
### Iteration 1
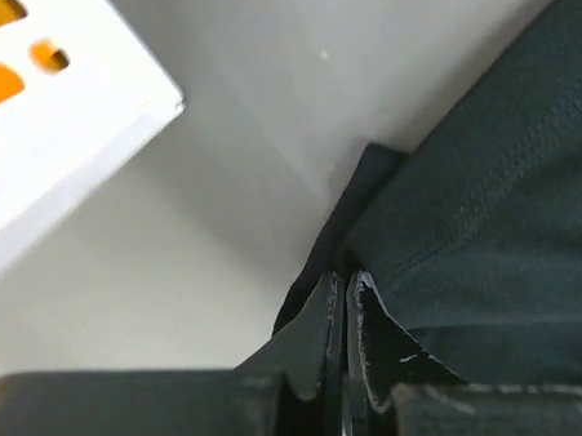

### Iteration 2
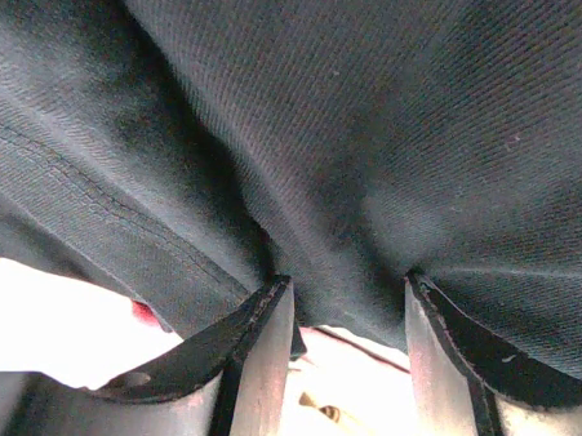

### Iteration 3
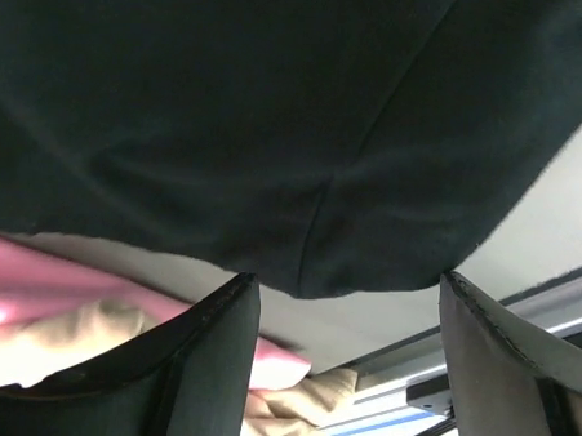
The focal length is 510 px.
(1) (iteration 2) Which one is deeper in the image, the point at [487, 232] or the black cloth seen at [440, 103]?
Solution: That's the point at [487, 232].
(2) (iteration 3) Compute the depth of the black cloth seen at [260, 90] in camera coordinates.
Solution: Depth: 4.5in.
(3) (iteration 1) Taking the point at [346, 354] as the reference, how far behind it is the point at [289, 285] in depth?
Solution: Estimated 3.4in.
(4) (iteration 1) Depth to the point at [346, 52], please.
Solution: Close to 4.9in.
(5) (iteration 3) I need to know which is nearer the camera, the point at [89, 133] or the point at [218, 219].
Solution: Closer: the point at [89, 133]
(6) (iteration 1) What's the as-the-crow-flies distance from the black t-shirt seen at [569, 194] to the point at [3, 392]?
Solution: 5.0in or so.
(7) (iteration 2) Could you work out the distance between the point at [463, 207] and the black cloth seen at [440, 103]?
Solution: It's about 1.0in.
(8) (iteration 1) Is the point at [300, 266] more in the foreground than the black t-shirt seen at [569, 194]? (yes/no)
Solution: no
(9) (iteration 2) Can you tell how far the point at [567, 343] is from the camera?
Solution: I'd say 4.6in.
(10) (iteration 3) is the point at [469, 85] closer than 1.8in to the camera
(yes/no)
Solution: no
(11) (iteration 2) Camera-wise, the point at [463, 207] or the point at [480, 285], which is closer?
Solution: I'd say the point at [463, 207].
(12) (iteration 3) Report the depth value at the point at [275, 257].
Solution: The depth is 6.4in.
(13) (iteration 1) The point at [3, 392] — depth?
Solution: Roughly 1.4in.
